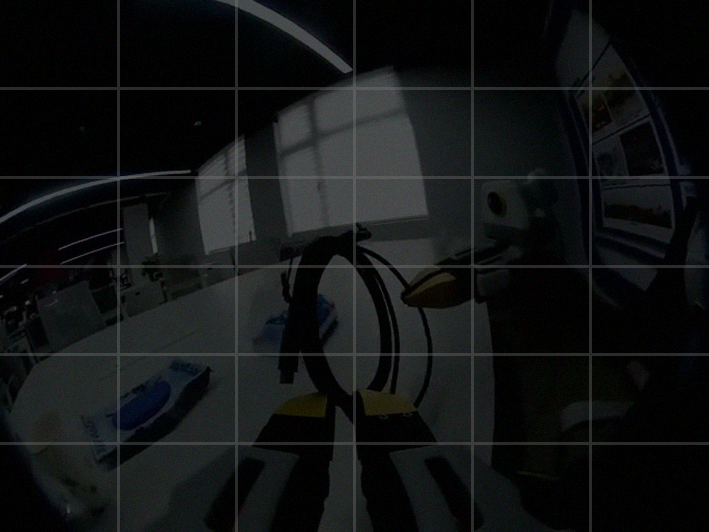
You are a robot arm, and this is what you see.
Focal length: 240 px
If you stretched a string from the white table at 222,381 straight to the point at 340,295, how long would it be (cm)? roughly 36 cm
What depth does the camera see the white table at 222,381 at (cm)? roughly 26 cm
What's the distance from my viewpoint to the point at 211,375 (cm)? roughly 28 cm
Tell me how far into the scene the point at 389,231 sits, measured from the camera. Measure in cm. roughly 228 cm
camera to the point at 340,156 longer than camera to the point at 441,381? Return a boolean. true
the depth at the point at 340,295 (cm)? roughly 57 cm
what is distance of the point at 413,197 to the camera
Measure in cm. roughly 210 cm
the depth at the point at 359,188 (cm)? roughly 235 cm
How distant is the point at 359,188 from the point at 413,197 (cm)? roughly 60 cm
